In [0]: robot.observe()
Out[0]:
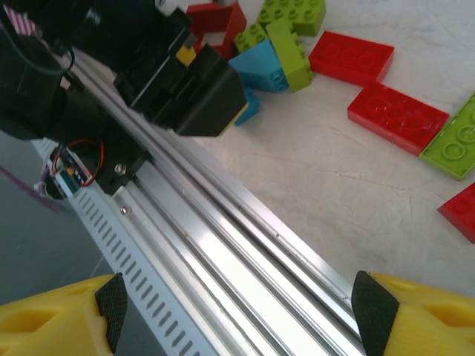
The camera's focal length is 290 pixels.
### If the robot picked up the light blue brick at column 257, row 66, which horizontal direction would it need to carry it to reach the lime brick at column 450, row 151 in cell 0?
right

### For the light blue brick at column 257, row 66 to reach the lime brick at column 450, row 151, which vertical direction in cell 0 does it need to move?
down

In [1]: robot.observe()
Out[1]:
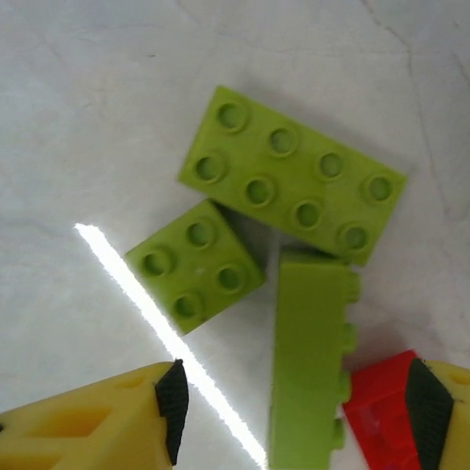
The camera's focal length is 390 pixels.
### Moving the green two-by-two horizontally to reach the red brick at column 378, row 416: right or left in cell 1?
right

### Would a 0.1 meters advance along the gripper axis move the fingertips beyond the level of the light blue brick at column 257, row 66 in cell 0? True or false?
false

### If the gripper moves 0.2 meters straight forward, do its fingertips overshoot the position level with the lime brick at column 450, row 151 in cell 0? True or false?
true

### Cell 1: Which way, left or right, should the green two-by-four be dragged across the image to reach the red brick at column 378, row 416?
right

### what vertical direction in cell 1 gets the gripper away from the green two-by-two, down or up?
down

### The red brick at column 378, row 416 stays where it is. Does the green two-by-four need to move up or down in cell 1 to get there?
down

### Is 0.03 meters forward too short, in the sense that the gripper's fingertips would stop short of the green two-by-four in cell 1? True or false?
true

